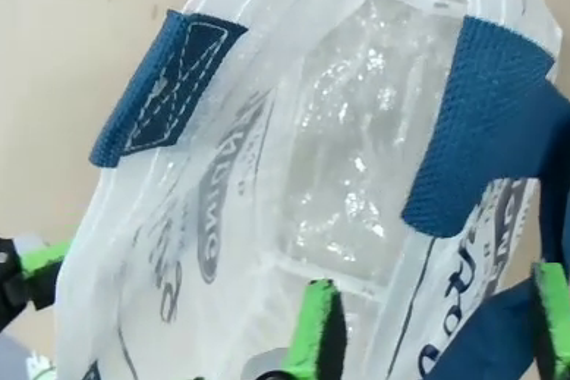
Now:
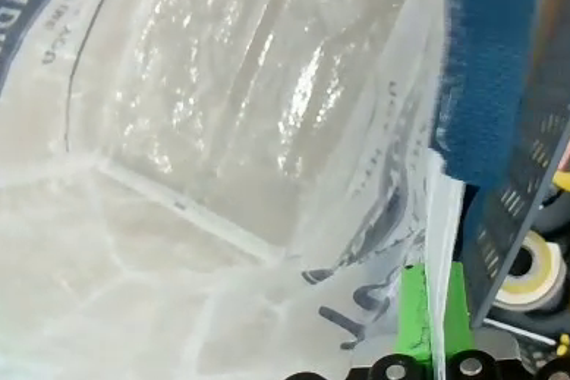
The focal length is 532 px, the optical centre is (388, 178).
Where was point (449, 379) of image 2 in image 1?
on the gripper
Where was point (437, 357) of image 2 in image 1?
on the gripper
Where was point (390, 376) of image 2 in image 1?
on the gripper
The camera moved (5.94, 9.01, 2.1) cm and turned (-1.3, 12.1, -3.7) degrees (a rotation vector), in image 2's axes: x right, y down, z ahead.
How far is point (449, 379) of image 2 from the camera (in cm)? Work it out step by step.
Same point in image 1: it moves with the camera, so can't triangulate
Depth by eye ≈ 9.7 cm
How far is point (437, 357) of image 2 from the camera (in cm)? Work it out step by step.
Same point in image 1: it moves with the camera, so can't triangulate
Depth by eye ≈ 10.8 cm
